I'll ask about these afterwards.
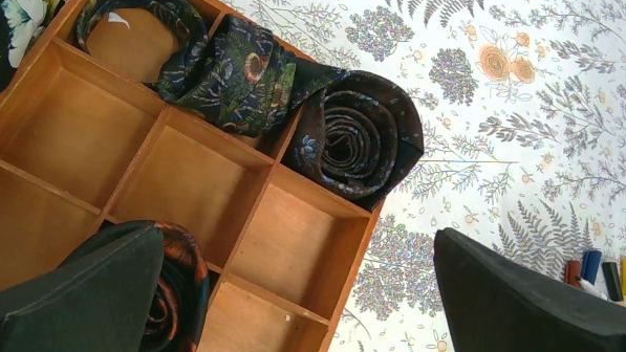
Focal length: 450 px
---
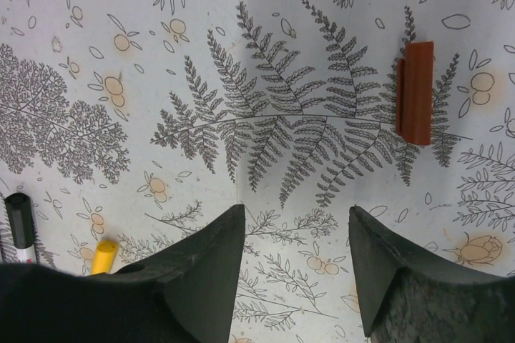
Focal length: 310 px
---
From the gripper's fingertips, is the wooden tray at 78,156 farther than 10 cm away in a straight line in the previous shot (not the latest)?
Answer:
Yes
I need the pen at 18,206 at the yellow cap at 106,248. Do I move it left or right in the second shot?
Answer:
Right
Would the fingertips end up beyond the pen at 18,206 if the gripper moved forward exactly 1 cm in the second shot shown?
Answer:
No
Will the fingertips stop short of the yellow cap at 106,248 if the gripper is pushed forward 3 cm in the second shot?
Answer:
No
